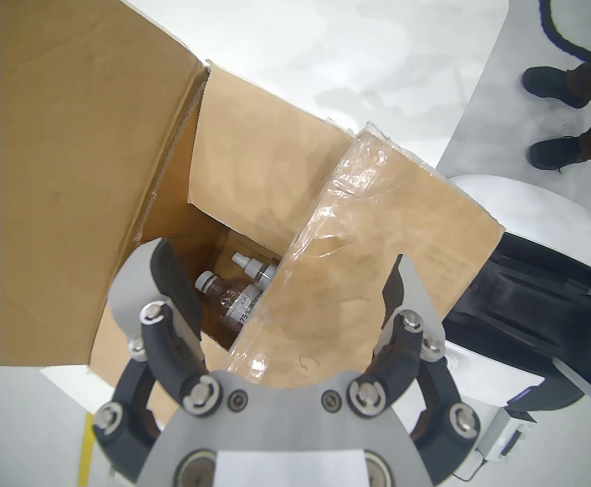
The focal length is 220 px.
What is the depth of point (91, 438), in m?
1.271
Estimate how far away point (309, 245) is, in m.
0.153
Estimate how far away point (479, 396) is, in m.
0.558
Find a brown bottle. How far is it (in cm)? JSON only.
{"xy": [232, 299], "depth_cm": 28.4}
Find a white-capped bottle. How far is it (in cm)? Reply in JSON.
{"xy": [261, 273], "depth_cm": 28.5}
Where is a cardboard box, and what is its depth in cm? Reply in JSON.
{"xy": [122, 183], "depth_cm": 16.9}
